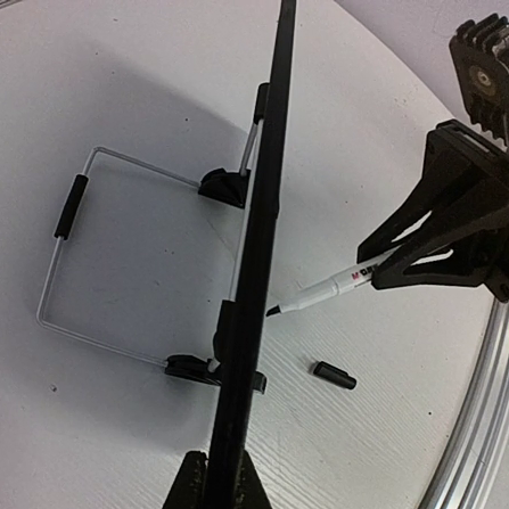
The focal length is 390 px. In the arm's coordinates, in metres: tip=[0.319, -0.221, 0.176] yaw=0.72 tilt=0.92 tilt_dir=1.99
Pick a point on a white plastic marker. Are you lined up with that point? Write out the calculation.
White plastic marker: pixel (355, 276)
Where the gripper would land if lowered vertically: (130, 440)
Offset right in the picture ≈ 0.079 m
Offset up in the picture ≈ 0.077 m
Picture right, in the arm's axes = (cos(yaw), sin(yaw)) = (cos(0.72), sin(0.72)) = (0.752, 0.659)
Picture up, in the arm's axes = (-sin(yaw), cos(yaw)) = (-0.659, 0.752)
Move = offset right · picture right + offset up · picture up = 0.079 · (0.752, 0.659) + 0.077 · (-0.659, 0.752) = (0.009, 0.110) m
Target = tip + move = (0.319, -0.221) + (0.009, 0.110) = (0.328, -0.111) m
Length of the move = √(0.009² + 0.110²) = 0.110 m
Lined up (within 0.02 m)? 0.110 ≥ 0.02, so no
